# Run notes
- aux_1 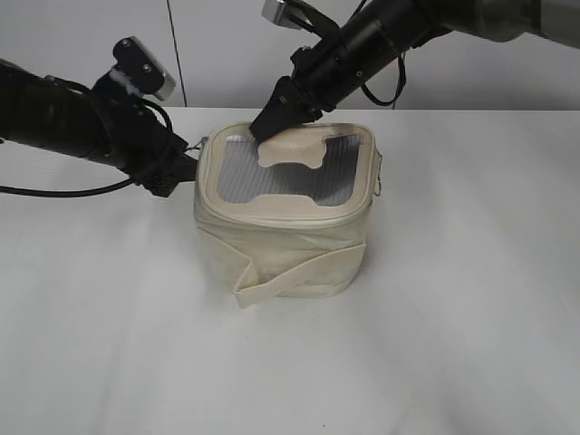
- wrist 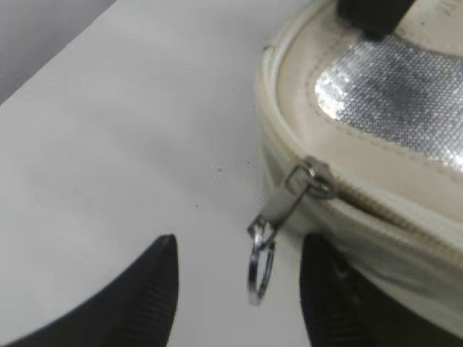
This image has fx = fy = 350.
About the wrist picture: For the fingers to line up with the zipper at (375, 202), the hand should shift 32 mm to the right.
